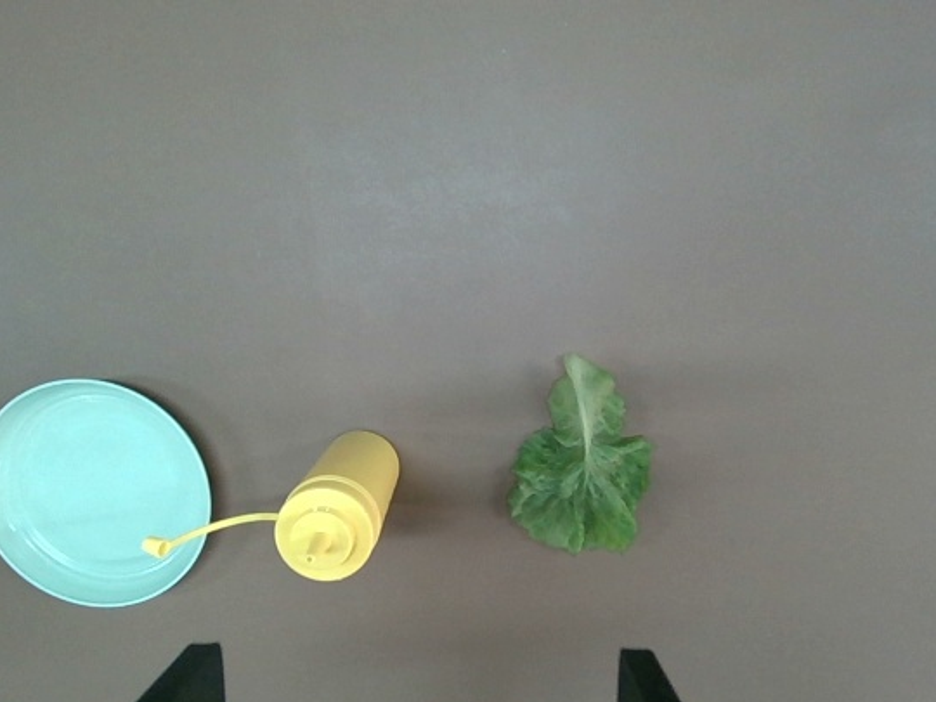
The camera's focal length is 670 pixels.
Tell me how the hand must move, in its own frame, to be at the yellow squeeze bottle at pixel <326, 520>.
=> Left: 7.4 cm, down: 2.8 cm, forward: 23.5 cm.
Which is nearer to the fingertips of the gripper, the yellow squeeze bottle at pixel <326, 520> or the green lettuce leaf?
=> The yellow squeeze bottle.
